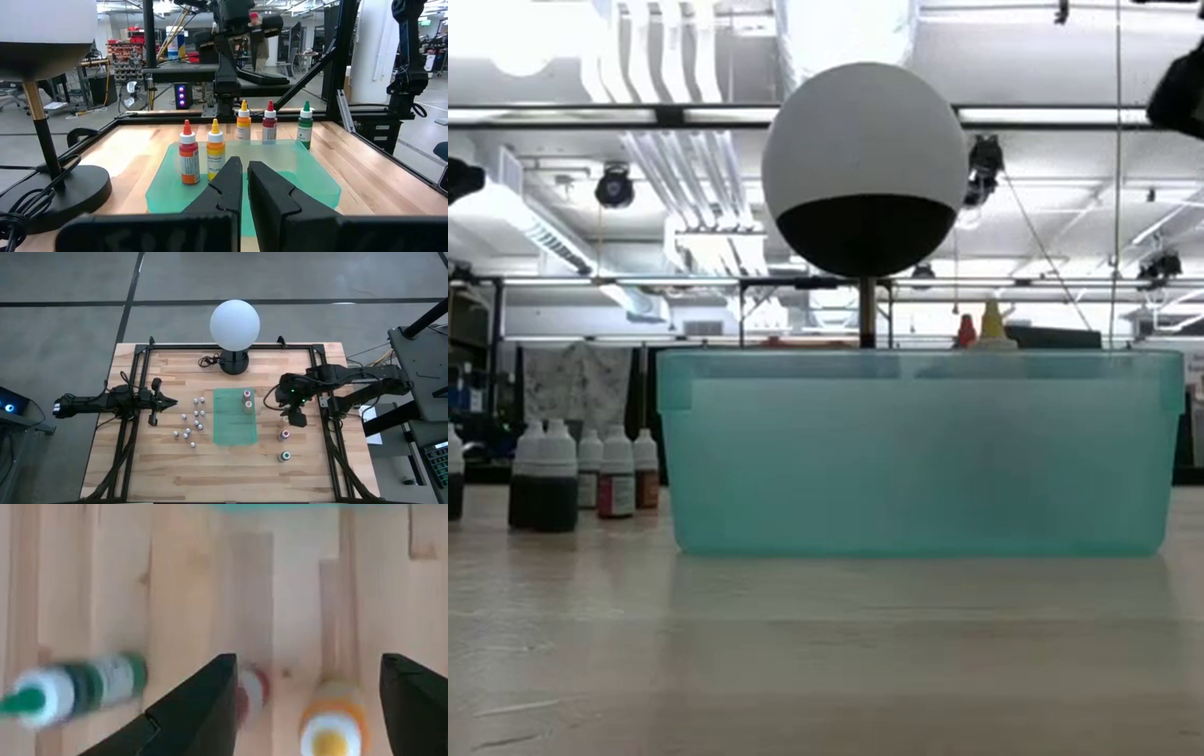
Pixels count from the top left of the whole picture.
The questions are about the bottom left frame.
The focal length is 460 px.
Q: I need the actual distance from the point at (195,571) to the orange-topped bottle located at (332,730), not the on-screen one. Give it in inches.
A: ~6.3 in.
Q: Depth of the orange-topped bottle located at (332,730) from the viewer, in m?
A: ~0.198 m.
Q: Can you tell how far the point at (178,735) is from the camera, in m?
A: ~0.069 m.
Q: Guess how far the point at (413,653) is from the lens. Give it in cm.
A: ~27.6 cm.
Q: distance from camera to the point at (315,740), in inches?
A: ~7.8 in.
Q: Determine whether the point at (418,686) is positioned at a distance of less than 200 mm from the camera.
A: Yep.
